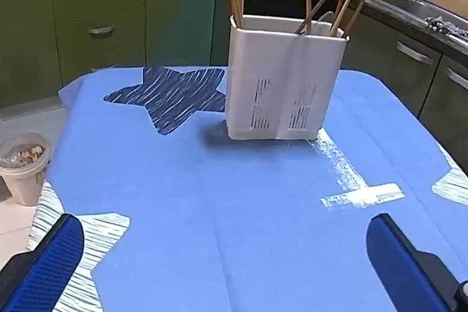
Question: To end up at the white bin at (x=22, y=164), should the white two-compartment utensil holder at (x=283, y=81) be nudged left or right?
Answer: left

Question: Check this for me: is the white two-compartment utensil holder at (x=283, y=81) narrower than 20 cm?
Answer: yes

Question: Image-space vertical direction needed to move the white two-compartment utensil holder at (x=283, y=81) onto the white bin at (x=22, y=164): up or down?
Answer: down

Question: Judging by depth from the camera, is the white bin at (x=22, y=164) closer or farther than the white two-compartment utensil holder at (x=283, y=81)?
Answer: farther

